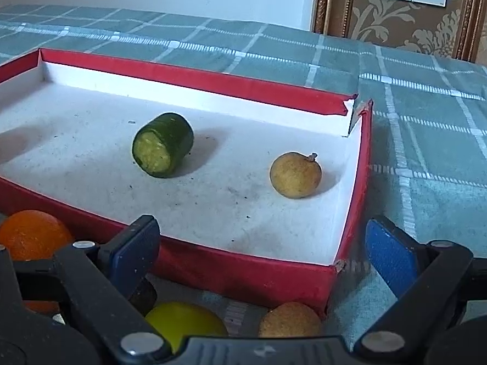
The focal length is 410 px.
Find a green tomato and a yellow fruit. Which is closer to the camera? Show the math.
Green tomato: pixel (174, 319), depth ~ 13.2 cm
Yellow fruit: pixel (296, 175), depth ~ 23.8 cm
Compare the depths: 13.2 < 23.8
Closer: green tomato
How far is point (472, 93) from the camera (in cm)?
46.4
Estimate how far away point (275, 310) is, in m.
0.151
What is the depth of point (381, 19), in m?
0.838
